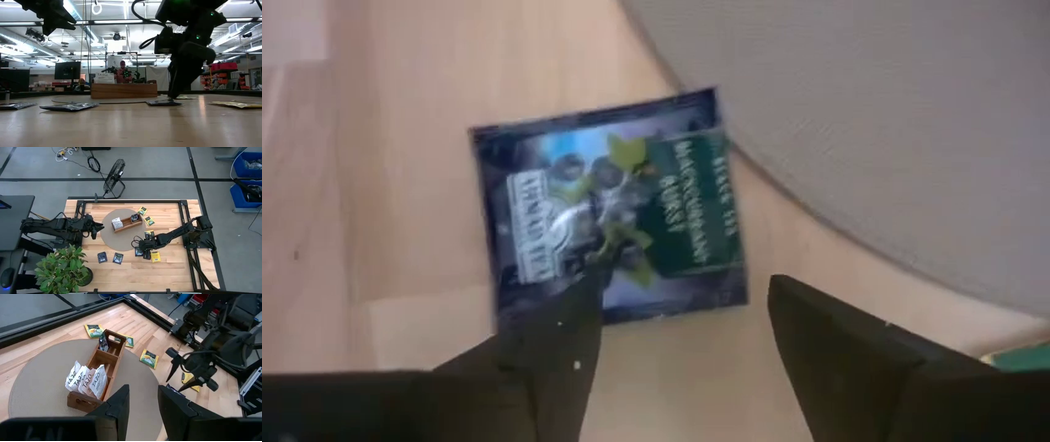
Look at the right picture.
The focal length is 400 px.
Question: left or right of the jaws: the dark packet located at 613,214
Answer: Left

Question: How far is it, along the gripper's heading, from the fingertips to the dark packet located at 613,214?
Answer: 2 centimeters

